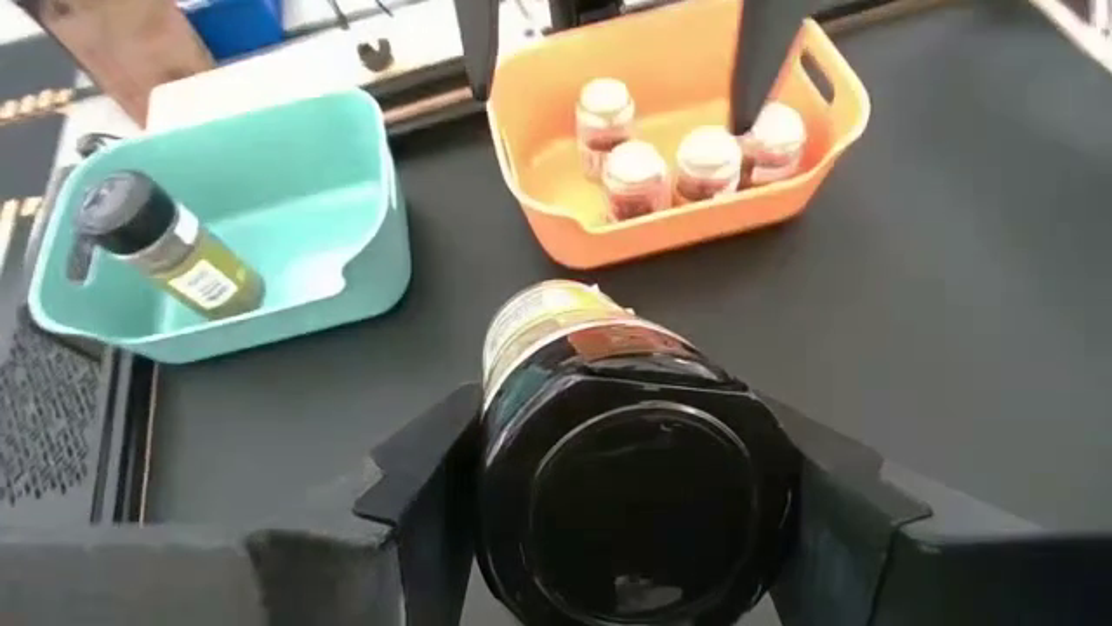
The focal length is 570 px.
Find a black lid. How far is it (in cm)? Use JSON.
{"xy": [125, 214], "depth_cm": 29.5}
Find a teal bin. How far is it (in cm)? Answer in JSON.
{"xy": [280, 173], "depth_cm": 40.2}
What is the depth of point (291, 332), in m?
0.354
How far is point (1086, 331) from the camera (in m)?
0.309
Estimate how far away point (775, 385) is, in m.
0.317
